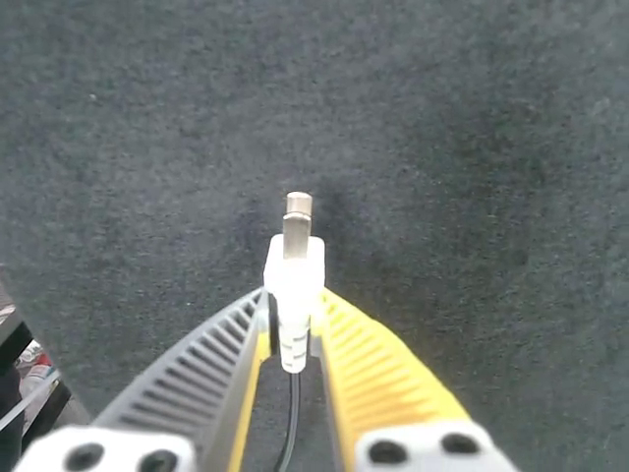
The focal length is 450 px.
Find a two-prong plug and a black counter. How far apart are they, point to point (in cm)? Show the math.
Two-prong plug: at (293, 270), depth ≈ 11.5 cm
Black counter: at (472, 147), depth ≈ 13.4 cm
Difference across the image ≈ 6.3 cm
Depth difference = 13.4 - 11.5 = 1.9 cm
Distance = sqrt(difference across the image^2 + depth difference^2) = sqrt(6.3^2 + 1.9^2) = 6.6 cm
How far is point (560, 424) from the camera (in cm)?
19.2
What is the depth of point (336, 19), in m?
0.117
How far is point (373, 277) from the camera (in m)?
0.156
